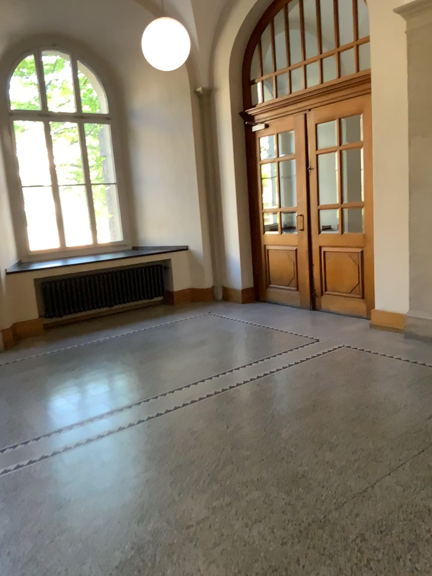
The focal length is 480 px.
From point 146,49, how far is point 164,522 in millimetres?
4238

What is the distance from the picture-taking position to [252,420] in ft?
11.4

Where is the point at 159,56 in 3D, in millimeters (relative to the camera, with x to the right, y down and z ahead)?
(-548, -2235, 4746)

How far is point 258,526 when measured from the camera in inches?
91.7

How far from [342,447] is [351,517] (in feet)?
2.18

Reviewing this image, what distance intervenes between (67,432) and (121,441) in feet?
1.52

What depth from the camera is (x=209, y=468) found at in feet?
9.45

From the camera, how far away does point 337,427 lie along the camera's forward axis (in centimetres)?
325

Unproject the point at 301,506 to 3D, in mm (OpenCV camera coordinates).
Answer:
(444, 1152, 2455)

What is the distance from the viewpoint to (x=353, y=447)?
298 centimetres

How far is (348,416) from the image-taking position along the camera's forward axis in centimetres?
340

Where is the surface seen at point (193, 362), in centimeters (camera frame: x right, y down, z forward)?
(-22, 81, 482)

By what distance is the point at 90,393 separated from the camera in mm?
4160

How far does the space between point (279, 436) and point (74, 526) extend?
4.55 feet

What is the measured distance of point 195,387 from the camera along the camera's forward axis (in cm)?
419

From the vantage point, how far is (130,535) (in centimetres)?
234
